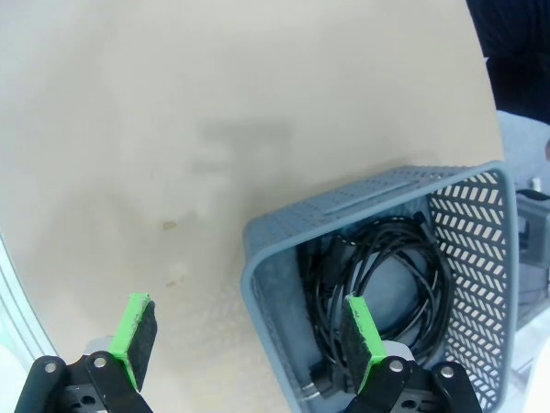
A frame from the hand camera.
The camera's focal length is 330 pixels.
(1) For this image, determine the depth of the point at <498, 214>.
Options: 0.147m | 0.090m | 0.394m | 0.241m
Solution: 0.241m
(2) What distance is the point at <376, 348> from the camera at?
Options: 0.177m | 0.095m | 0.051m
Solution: 0.095m
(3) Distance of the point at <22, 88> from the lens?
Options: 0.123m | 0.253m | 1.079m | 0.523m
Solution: 0.253m
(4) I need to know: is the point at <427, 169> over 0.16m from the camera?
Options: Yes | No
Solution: Yes
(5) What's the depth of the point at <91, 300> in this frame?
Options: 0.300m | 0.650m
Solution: 0.300m
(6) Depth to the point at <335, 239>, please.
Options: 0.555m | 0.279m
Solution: 0.279m
